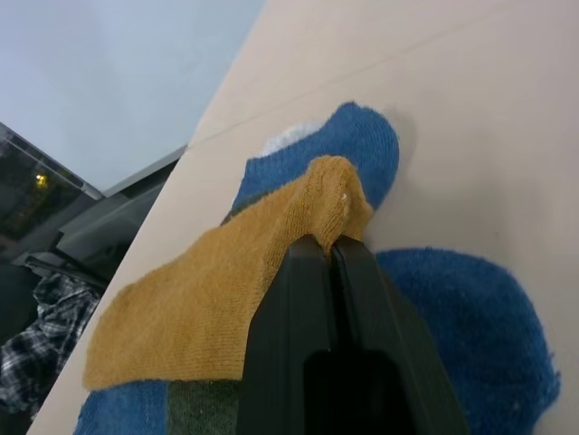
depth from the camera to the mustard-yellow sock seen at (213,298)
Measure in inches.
4.7 in
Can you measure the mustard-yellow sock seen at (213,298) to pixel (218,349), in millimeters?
18 mm
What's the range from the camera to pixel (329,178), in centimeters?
9.9 cm
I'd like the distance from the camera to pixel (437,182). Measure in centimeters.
14.9 cm
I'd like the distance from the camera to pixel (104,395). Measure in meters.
0.181 m
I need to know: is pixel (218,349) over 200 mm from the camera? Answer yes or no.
no
